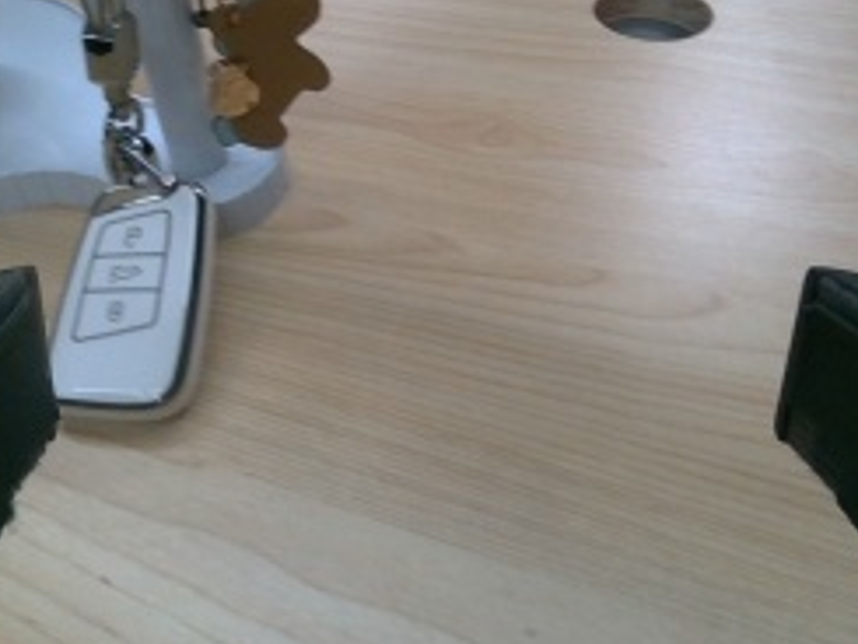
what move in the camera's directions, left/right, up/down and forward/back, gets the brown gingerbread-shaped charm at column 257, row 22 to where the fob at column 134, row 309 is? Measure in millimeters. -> Left by 30mm; down by 82mm; back by 20mm.
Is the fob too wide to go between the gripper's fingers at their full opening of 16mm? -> Yes.
